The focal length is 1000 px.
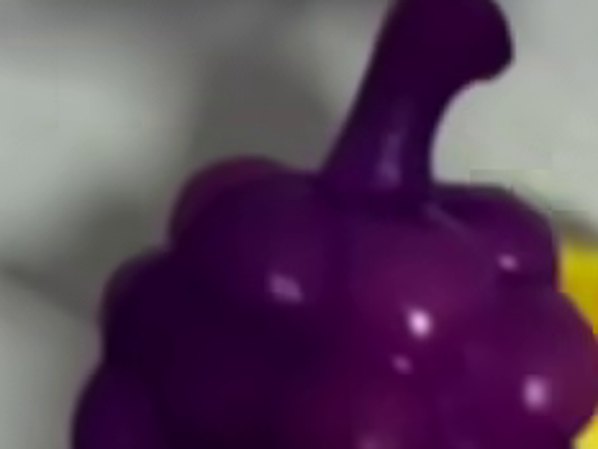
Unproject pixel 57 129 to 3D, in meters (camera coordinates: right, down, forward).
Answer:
(-0.082, -0.033, 0.334)

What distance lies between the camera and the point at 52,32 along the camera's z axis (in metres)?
0.333

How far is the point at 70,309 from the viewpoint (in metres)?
0.336

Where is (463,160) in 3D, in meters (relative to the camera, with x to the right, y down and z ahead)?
(0.057, -0.023, 0.347)

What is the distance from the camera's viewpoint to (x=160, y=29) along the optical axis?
337mm

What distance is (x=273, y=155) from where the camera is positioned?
34.1 centimetres

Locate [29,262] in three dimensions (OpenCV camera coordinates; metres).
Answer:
(-0.092, 0.012, 0.334)

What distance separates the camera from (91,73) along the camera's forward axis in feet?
1.098

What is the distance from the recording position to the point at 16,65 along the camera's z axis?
13.07 inches

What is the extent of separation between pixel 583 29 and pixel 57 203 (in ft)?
0.647

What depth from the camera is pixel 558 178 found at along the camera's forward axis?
1.149 ft

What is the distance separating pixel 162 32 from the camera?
337mm

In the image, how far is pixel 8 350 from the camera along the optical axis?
0.334 metres
